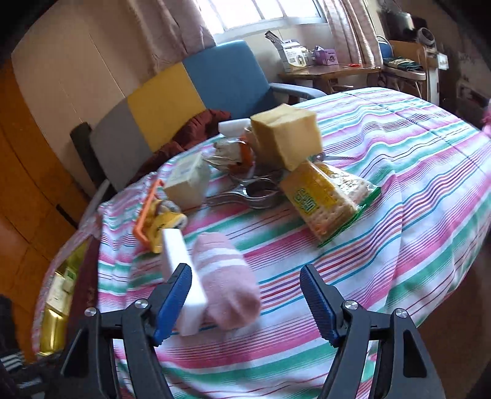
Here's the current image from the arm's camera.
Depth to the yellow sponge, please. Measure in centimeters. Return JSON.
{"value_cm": 20.3}
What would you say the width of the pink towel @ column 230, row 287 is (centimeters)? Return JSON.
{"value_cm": 4.1}
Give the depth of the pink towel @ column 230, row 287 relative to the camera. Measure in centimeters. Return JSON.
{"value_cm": 13.3}
